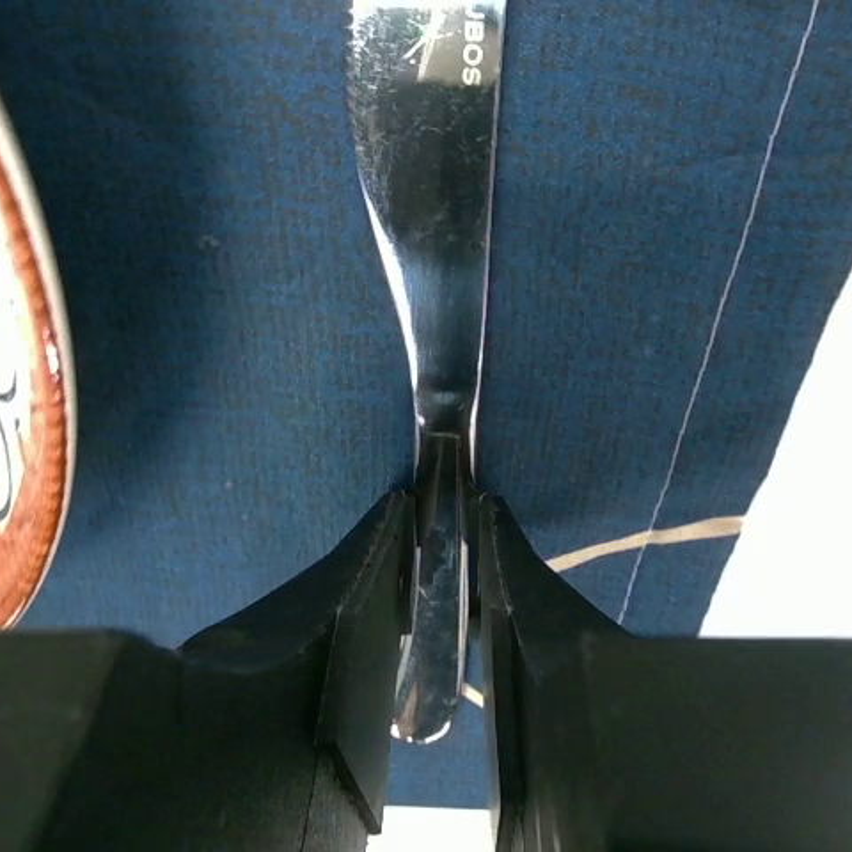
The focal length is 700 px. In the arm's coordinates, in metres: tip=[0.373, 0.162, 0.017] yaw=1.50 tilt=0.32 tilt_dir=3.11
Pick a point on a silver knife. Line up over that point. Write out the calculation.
Silver knife: at (425, 57)
Going straight down, the gripper lands at: (442, 510)
Offset right in the picture ≈ -0.001 m
Offset up in the picture ≈ 0.087 m
Picture right, in the arm's axes = (cos(yaw), sin(yaw)) = (cos(1.50), sin(1.50)) = (0.071, 0.997)
Picture up, in the arm's axes = (-sin(yaw), cos(yaw)) = (-0.997, 0.071)
Move = offset right × picture right + offset up × picture up = -0.001 × (0.071, 0.997) + 0.087 × (-0.997, 0.071) = (-0.087, 0.005) m
Target = tip + move = (0.373, 0.162) + (-0.087, 0.005) = (0.286, 0.167) m
Distance to move = √((-0.087)² + 0.005²) = 0.087 m
Lined up before moving (within 0.02 m)? 0.087 ≥ 0.02, so no
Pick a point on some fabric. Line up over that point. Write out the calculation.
Fabric: at (696, 149)
Going straight down, the gripper lands at: (442, 510)
Offset right in the picture ≈ 0.042 m
Offset up in the picture ≈ 0.074 m
Picture right, in the arm's axes = (cos(yaw), sin(yaw)) = (cos(1.50), sin(1.50)) = (0.071, 0.997)
Picture up, in the arm's axes = (-sin(yaw), cos(yaw)) = (-0.997, 0.071)
Move = offset right × picture right + offset up × picture up = 0.042 × (0.071, 0.997) + 0.074 × (-0.997, 0.071) = (-0.071, 0.047) m
Target = tip + move = (0.373, 0.162) + (-0.071, 0.047) = (0.302, 0.209) m
Distance to move = √((-0.071)² + 0.047²) = 0.085 m
Lined up before moving (within 0.02 m)? 0.085 ≥ 0.02, so no
